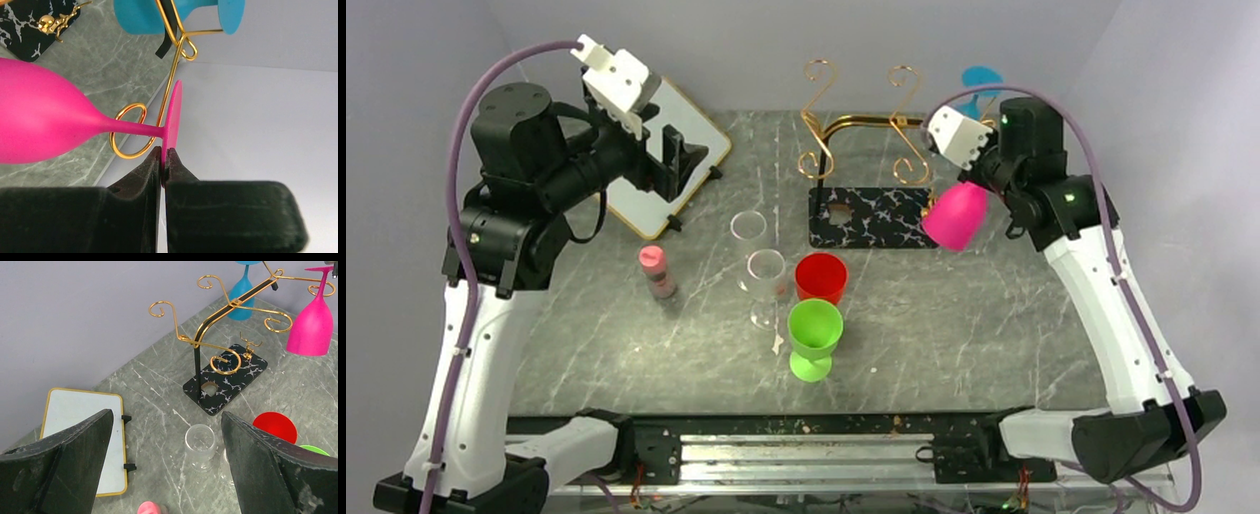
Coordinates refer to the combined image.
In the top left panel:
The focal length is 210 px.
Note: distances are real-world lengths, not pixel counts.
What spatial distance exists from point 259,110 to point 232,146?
11.2cm

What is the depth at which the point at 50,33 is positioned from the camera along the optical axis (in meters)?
0.339

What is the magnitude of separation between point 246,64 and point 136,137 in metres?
0.369

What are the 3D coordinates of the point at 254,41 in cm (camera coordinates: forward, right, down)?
(51.2, 20.2, -20.8)

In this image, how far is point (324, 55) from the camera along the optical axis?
449mm

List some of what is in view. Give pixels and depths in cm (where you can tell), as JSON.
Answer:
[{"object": "blue wine glass", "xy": [153, 13]}, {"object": "pink stem", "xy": [135, 128], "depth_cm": 15.2}]

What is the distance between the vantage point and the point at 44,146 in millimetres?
141

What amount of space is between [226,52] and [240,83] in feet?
0.339

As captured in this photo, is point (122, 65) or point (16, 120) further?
point (122, 65)

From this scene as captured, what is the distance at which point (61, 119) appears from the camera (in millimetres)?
139

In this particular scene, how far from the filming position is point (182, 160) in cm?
49.1

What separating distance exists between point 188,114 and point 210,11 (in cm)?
26.6

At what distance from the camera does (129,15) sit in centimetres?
30.0

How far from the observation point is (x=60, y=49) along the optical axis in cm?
37.4

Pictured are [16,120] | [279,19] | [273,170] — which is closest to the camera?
[16,120]

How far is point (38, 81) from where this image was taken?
5.44 inches

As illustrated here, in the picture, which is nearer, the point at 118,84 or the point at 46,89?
the point at 46,89

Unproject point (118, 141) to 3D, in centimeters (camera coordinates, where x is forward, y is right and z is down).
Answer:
(54.3, -14.1, 4.5)
